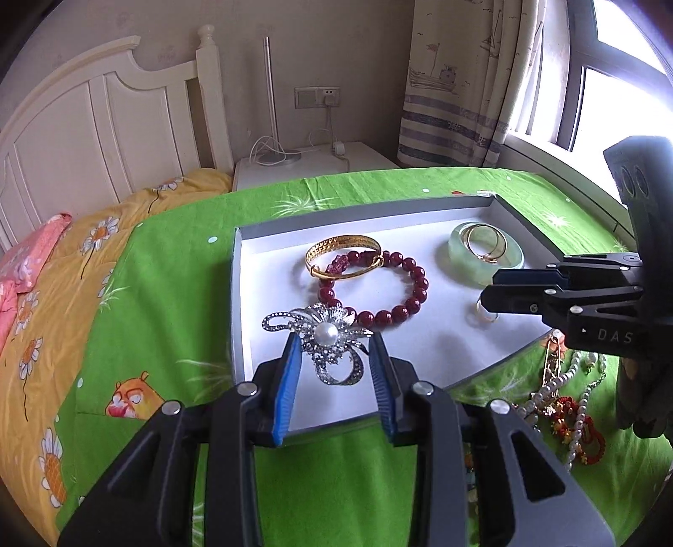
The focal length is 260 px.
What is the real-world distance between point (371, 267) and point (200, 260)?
160 millimetres

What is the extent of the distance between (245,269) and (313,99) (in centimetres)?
89.2

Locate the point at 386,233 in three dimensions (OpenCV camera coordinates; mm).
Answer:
(48, -41, 241)

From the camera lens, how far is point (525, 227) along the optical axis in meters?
0.22

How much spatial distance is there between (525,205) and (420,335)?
12.35 inches

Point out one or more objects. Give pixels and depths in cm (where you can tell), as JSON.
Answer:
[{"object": "jade bangle", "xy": [485, 252]}, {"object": "gold bangle", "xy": [343, 254]}, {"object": "red bead bracelet", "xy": [395, 294]}, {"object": "silver pearl brooch", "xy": [326, 336], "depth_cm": 12.0}, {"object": "white floor", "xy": [269, 261], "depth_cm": 21.6}, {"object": "gold ring", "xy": [483, 311]}]

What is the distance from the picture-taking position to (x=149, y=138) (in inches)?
25.88

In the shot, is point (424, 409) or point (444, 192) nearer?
point (424, 409)

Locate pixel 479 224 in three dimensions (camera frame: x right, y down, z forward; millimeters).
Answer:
(130, -47, 205)

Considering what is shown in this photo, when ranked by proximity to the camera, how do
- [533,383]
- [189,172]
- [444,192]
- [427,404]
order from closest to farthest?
[427,404], [533,383], [444,192], [189,172]

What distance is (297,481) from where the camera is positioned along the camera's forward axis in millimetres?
103

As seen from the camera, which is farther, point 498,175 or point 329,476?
point 498,175

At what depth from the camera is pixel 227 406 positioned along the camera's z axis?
0.07 m

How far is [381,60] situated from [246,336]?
108.3 centimetres

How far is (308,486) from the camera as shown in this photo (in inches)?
3.98

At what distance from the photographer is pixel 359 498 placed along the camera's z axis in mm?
96

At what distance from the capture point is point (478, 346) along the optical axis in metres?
0.16

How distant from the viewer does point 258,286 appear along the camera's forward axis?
0.645 feet
